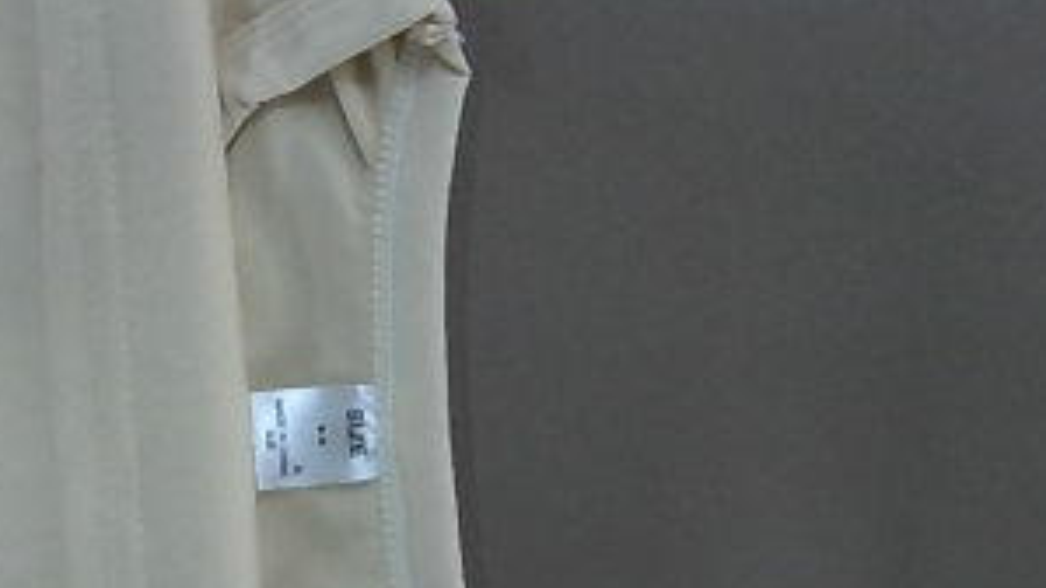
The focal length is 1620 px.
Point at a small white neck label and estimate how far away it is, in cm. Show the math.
Location: (309, 435)
Opposite edges: (253, 437), (379, 437)
Apparent size = 379 - 253 = 126 px
Real size: about 2.6 cm
Depth = focal length * real size / apparent size = 1620 * 2.6 / 126 = 33.4 cm
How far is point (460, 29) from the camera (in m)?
0.344
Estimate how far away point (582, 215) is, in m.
0.335
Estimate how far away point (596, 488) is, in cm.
33.0
